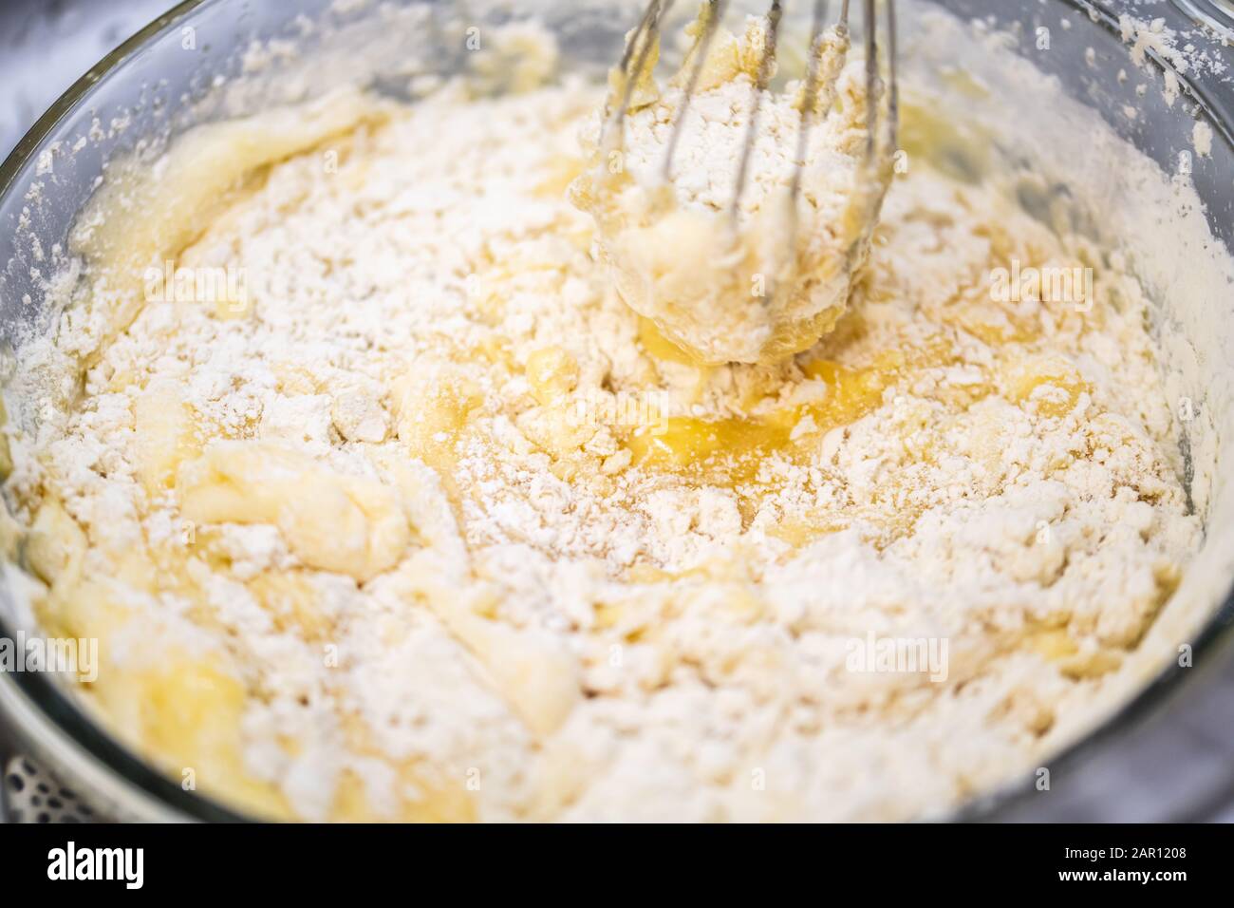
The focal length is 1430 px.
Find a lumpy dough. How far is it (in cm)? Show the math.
Position in the image: (585, 491)
Opposite edges: (15, 456), (1189, 534)
Span in the image = √((1189 - 15)² + (534 - 456)²) = 1177 px
Actual span ≈ 20.0 cm
Depth = focal length × actual span / span in the image = 1430 × 20.0 / 1177 = 24.3 cm
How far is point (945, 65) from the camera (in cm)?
30.5
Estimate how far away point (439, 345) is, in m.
0.273
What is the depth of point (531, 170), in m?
0.310
